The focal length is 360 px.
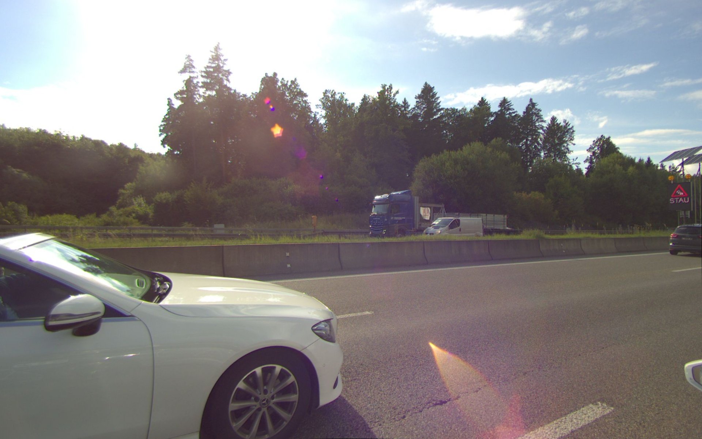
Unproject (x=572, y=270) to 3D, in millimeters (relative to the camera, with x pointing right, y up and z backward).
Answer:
(6720, -1434, -11042)

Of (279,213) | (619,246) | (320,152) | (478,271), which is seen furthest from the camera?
(320,152)

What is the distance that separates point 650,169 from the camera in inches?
2869

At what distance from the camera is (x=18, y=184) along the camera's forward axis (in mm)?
67358

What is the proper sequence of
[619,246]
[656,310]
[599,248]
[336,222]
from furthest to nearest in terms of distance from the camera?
[336,222], [619,246], [599,248], [656,310]

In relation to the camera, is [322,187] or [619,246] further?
[322,187]

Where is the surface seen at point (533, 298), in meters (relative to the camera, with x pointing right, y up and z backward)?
(3.50, -1.43, -7.00)

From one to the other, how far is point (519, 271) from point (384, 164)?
227ft

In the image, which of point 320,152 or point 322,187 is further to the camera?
point 320,152

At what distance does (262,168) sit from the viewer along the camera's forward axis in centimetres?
7579

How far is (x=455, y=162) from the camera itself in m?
43.5

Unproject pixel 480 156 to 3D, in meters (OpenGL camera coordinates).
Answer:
(16.42, 8.15, -46.73)

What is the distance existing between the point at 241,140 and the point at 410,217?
62.0 metres

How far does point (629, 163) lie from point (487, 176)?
1778 inches

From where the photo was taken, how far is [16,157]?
7386 centimetres

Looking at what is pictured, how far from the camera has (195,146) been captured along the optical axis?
79.3 meters

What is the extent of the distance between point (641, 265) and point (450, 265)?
714 cm

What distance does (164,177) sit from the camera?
75.5 m

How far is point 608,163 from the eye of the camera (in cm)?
7066

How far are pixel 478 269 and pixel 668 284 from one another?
4556 millimetres

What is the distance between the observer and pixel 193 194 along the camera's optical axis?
4097 cm

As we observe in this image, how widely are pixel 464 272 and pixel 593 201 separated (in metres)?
69.8

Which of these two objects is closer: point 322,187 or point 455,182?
point 455,182
